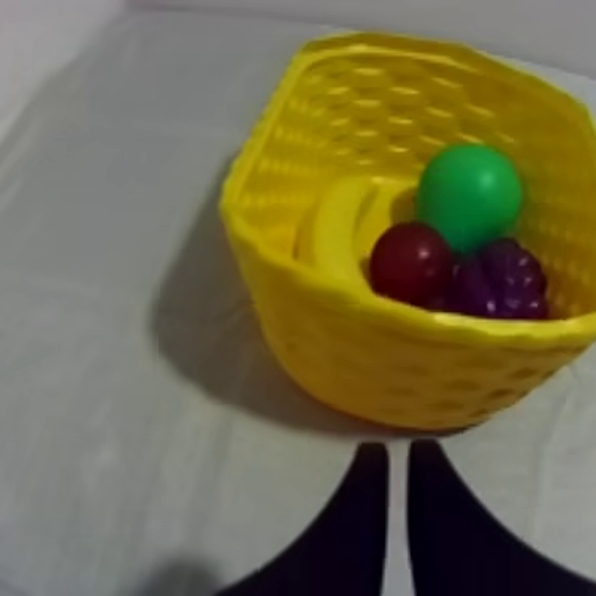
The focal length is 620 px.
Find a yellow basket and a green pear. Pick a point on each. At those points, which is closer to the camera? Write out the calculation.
Yellow basket: pixel (328, 341), depth ≈ 24.6 cm
Green pear: pixel (469, 192), depth ≈ 35.4 cm
Depths: 24.6 < 35.4
Closer: yellow basket
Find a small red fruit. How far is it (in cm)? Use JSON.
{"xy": [411, 262], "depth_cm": 32.6}
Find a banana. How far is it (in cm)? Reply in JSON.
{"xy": [336, 222], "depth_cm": 37.9}
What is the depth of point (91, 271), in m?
0.354
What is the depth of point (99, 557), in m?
0.242
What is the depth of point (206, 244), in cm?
37.8
